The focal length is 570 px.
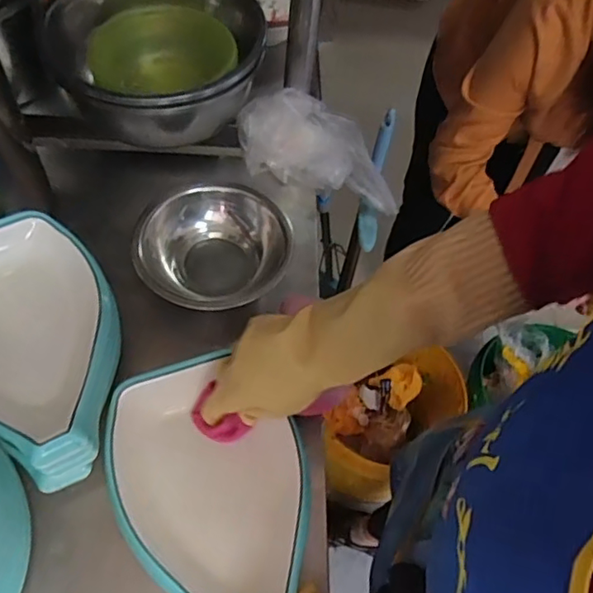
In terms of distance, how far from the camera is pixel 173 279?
61.4 cm

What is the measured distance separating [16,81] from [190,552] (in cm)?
62.5

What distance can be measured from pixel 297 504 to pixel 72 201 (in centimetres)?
47.2

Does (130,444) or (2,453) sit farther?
(130,444)

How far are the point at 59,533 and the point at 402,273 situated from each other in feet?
1.258

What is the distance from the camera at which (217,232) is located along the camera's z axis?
2.215ft

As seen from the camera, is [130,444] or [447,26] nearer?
[130,444]

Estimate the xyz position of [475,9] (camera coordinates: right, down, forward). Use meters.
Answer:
(0.319, -0.511, 1.010)

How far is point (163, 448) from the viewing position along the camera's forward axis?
0.527 metres

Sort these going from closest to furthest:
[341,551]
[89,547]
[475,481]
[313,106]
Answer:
[475,481]
[89,547]
[313,106]
[341,551]

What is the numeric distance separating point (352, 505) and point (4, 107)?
1.022 meters

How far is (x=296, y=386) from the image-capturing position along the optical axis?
465 millimetres

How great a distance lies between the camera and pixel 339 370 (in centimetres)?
45.3

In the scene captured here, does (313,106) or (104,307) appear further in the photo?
(313,106)

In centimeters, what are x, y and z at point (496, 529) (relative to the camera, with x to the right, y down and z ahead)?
(9.0, 10.5, 25.6)

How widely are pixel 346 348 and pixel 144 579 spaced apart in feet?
0.870

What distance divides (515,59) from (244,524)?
0.754 meters

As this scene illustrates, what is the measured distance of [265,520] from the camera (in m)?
0.499

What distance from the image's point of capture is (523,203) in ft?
1.264

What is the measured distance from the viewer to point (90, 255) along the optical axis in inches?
22.67

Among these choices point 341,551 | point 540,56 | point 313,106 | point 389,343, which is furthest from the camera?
point 341,551

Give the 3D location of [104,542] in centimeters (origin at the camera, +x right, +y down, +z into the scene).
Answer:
(-17.0, 21.7, 50.1)

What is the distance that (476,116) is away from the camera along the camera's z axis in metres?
0.891
